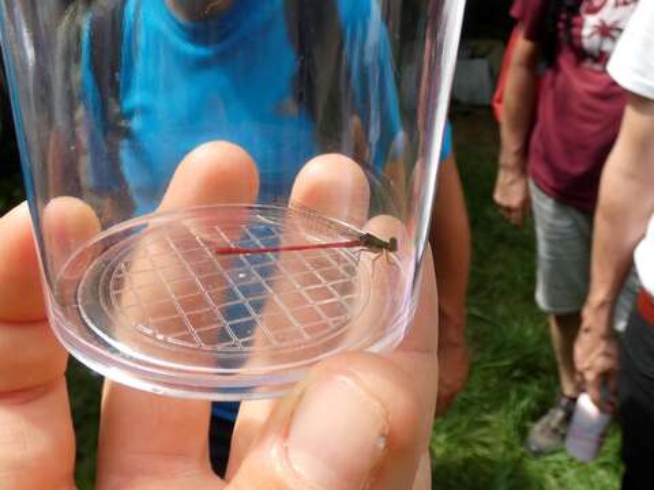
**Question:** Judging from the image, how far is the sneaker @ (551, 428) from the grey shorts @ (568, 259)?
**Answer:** 0.42 meters.

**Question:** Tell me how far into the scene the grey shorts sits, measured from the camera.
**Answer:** 2.70 meters.

